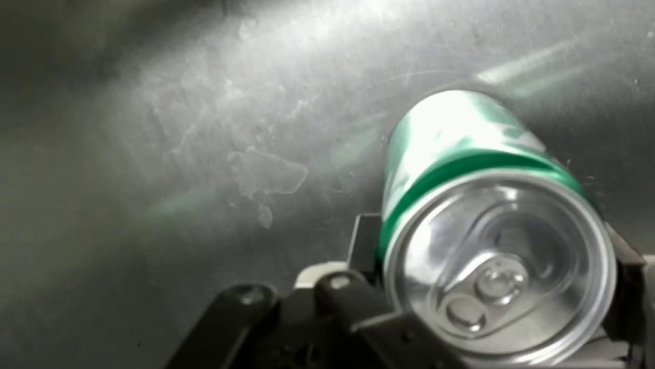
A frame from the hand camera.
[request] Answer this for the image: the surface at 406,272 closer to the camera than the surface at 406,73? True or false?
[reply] true
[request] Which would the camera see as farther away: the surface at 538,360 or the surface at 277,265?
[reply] the surface at 277,265
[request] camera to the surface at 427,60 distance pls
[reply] 21.3 centimeters
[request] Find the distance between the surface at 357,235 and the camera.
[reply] 15.0 centimeters
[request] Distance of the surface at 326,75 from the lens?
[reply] 22.5 centimeters
